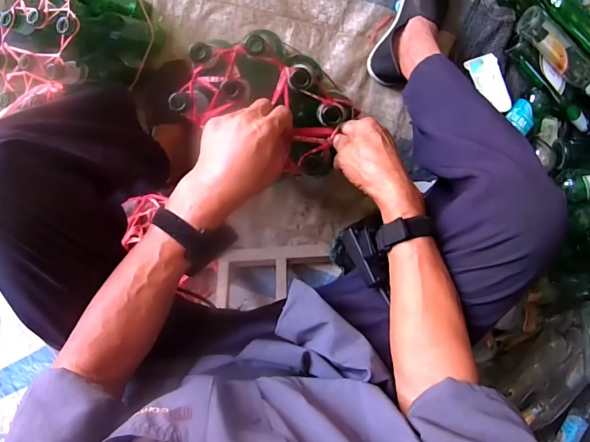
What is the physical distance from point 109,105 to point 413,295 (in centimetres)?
47.4

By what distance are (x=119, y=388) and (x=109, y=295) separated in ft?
0.30

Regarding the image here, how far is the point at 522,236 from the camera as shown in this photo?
0.35 meters

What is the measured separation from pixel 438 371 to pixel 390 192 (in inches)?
7.08

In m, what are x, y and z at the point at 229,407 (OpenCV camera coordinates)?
(-0.052, 0.159, 0.317)

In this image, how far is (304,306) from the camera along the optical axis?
40.3cm

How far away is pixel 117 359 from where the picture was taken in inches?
12.72

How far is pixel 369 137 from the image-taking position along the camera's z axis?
16.97 inches

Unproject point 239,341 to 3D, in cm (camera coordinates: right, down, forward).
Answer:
(-5.6, 12.6, 40.9)

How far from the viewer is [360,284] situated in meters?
0.46

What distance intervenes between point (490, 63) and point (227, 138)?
0.57 meters

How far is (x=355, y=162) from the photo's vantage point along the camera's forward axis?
16.87 inches

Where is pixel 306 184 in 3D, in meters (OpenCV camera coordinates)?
(0.022, -0.067, 0.747)

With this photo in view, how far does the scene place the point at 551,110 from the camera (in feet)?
2.19

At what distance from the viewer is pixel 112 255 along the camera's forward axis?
0.40 m

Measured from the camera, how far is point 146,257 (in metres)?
0.36

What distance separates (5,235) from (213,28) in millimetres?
554
